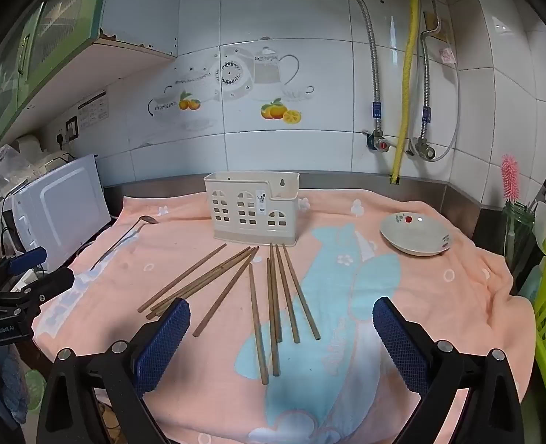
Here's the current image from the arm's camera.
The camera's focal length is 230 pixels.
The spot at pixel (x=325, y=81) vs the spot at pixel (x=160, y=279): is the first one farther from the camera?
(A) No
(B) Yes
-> (B)
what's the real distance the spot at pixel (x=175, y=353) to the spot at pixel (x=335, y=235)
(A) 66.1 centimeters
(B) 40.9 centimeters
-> (B)
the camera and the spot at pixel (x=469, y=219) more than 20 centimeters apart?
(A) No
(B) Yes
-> (B)
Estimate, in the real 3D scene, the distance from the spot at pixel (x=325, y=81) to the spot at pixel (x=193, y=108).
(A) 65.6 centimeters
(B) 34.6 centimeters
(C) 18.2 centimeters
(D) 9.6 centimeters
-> (B)
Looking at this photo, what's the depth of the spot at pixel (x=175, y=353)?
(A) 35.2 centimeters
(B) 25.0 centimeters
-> (B)
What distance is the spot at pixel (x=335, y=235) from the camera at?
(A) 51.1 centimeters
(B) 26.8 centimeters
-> (A)
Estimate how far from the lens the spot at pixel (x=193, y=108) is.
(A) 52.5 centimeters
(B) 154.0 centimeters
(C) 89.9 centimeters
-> (A)
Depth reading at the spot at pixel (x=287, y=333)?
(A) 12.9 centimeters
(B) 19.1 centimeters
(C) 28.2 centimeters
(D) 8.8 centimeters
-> (C)
